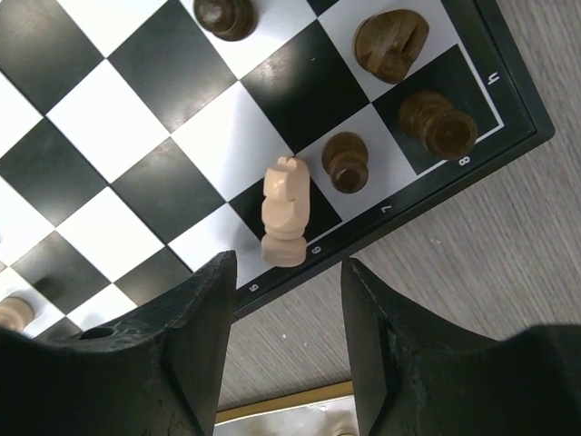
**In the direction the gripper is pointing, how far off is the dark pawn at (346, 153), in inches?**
0.4 inches along the approach axis.

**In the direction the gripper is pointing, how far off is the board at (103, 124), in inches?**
1.2 inches along the approach axis.

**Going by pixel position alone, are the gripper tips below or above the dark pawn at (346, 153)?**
In the image, the gripper tips are below the dark pawn at (346, 153).

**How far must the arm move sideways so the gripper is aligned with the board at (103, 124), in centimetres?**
6.5 centimetres to the left, more or less.

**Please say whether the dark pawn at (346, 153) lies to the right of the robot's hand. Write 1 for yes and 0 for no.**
1

